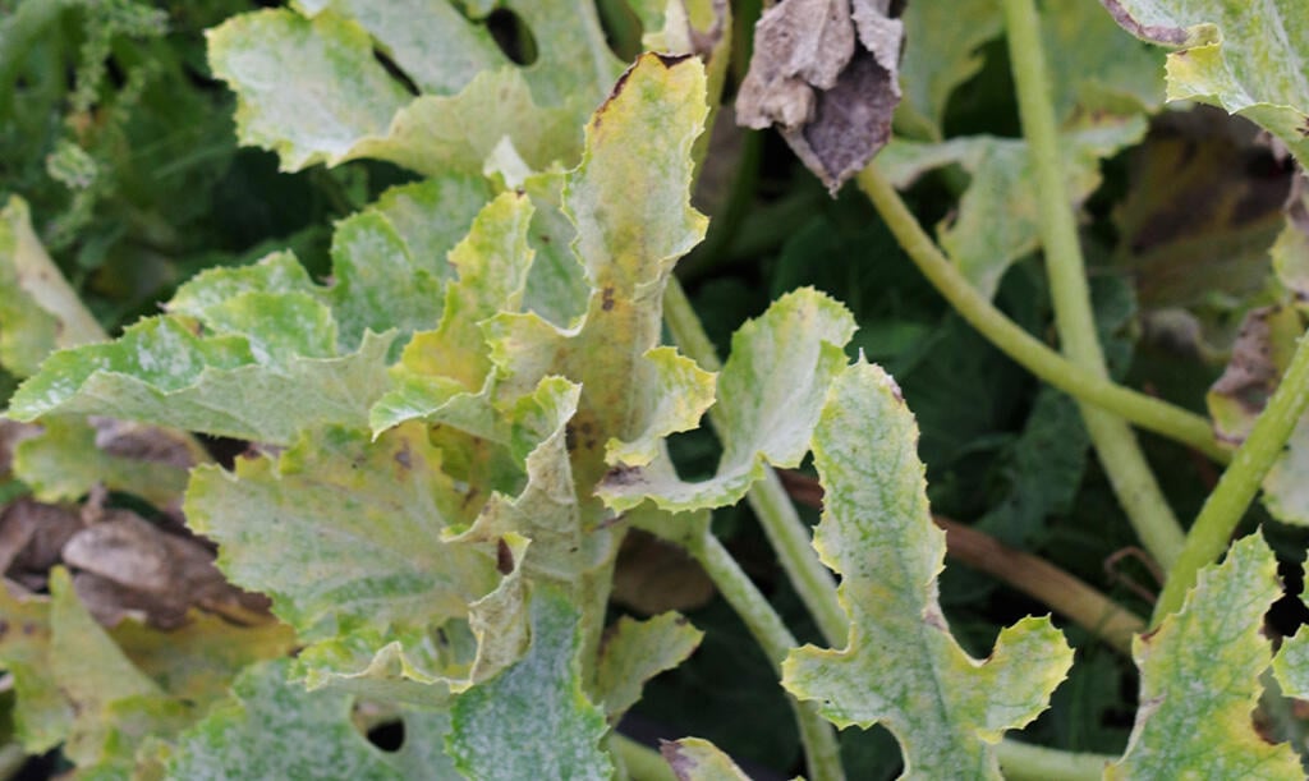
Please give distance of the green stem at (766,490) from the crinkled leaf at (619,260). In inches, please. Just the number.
4.6
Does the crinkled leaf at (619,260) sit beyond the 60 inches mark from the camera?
no
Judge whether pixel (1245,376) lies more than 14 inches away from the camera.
yes
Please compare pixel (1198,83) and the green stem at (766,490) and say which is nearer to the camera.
pixel (1198,83)
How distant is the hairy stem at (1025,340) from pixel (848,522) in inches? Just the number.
8.3
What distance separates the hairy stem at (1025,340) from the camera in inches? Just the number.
34.3
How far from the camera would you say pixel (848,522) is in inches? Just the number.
27.0
